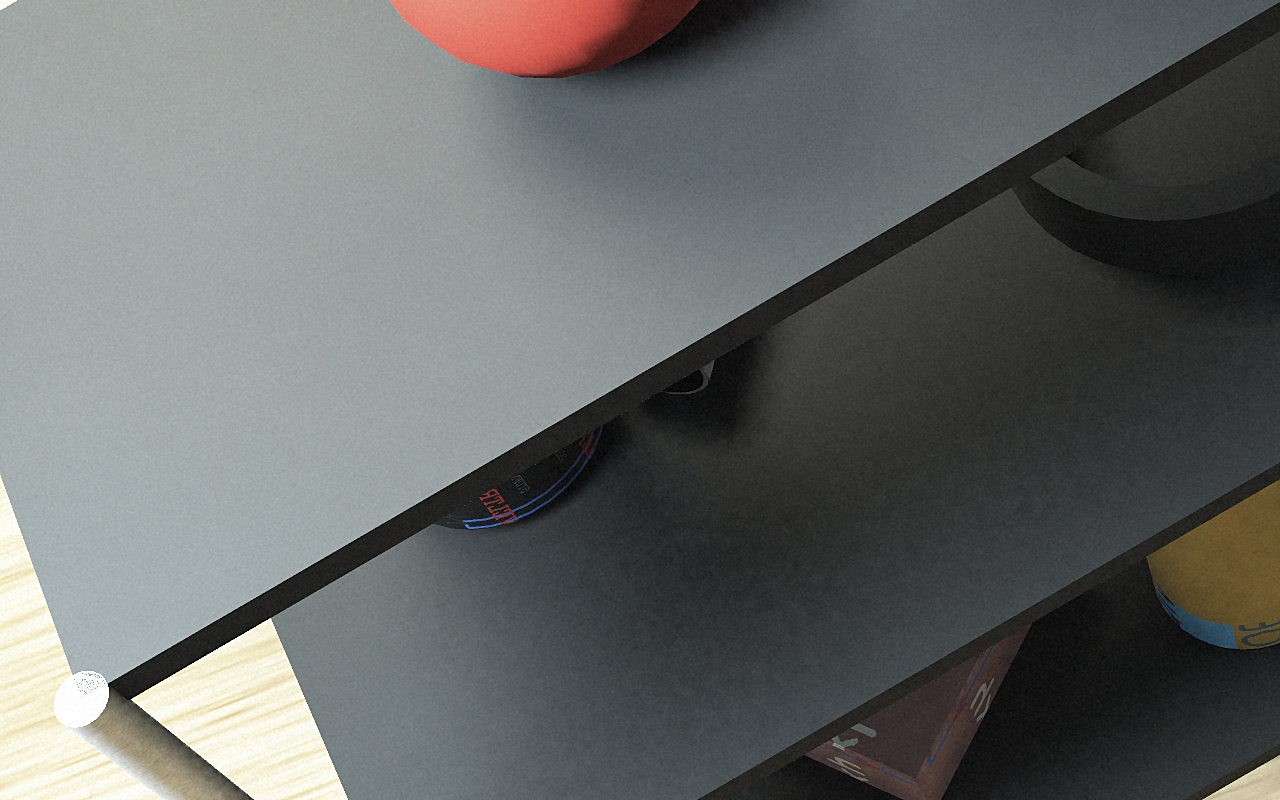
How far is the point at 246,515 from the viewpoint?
43.3 centimetres

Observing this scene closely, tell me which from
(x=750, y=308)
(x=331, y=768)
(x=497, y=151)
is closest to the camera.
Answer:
(x=750, y=308)

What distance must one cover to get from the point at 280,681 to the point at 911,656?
307 mm

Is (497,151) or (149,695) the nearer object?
(497,151)

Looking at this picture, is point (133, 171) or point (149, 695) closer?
point (133, 171)

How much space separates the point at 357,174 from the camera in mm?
464

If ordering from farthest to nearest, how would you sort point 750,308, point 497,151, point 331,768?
1. point 331,768
2. point 497,151
3. point 750,308

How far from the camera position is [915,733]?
694 mm

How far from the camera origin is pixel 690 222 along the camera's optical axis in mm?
436

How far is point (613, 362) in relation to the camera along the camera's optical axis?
426mm

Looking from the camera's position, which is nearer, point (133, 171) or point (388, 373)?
point (388, 373)

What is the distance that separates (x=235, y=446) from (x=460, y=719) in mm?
162

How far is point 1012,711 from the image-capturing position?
71.8cm

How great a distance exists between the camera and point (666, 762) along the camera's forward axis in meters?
0.565

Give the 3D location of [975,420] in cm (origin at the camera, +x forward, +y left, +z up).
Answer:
(58.4, -8.0, -0.5)

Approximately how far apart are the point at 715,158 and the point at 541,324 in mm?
44

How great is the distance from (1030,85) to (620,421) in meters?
0.207

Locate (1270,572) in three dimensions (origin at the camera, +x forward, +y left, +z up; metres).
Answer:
(0.660, -0.170, -0.047)

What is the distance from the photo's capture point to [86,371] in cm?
46.0

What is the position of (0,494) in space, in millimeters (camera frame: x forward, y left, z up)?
(878, 230, -34)

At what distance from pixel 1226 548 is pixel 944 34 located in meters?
0.251

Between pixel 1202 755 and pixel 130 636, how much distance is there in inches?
14.58

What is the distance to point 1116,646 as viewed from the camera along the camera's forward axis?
71.9cm
